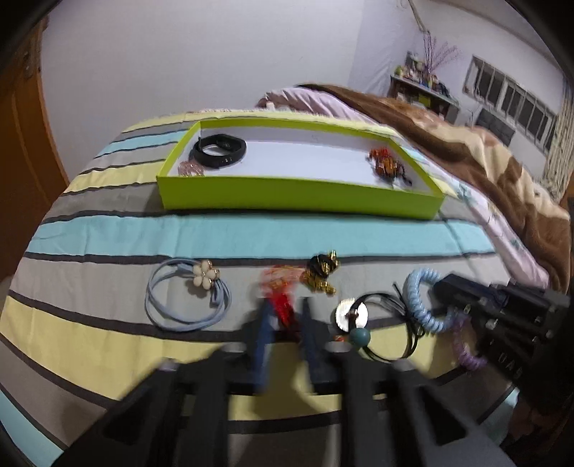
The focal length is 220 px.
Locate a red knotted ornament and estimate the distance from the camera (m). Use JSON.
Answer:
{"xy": [283, 301], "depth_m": 0.123}

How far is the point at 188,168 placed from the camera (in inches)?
7.90

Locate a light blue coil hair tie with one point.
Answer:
(423, 290)

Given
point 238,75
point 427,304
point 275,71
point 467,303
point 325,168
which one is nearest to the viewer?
point 467,303

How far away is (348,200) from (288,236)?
0.199 feet

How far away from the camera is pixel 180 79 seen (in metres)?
0.809

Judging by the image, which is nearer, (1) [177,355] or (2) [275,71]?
(1) [177,355]

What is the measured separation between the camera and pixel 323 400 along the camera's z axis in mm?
95

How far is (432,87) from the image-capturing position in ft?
4.746

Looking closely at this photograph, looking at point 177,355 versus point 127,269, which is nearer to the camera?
point 177,355

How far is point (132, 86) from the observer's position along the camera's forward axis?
0.672 meters

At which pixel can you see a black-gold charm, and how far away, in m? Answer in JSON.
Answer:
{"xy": [323, 271], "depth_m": 0.140}

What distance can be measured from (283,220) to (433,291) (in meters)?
0.138

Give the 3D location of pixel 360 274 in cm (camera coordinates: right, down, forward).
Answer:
(5.5, 2.0, 15.1)

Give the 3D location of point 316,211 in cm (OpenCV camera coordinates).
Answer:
(2.9, -3.1, 18.9)

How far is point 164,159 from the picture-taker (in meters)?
0.229

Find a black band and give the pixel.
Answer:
[219, 150]

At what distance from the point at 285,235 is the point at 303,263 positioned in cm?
2.8

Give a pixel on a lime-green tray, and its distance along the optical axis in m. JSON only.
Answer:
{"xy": [297, 195], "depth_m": 0.171}

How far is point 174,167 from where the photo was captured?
18.3cm

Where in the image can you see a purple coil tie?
(464, 349)

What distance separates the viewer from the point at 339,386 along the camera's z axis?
0.209ft

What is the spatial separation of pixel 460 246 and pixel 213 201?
0.828 ft
